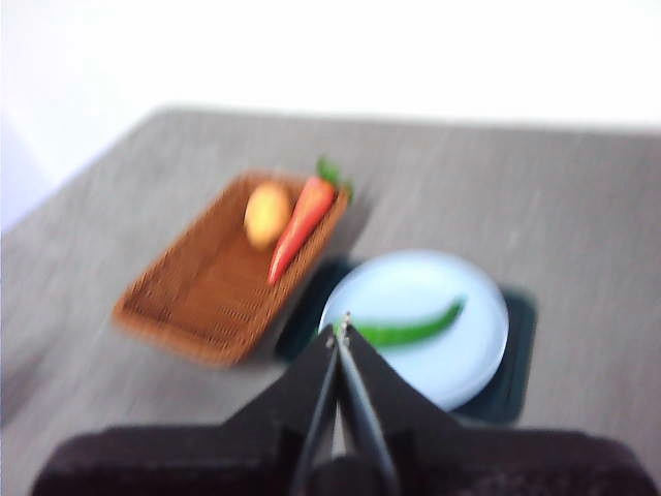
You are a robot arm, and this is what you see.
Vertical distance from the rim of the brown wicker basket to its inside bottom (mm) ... 58
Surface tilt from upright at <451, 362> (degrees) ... 84
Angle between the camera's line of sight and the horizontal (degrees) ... 44
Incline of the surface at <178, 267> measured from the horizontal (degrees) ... 77
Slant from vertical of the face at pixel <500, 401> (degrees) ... 86
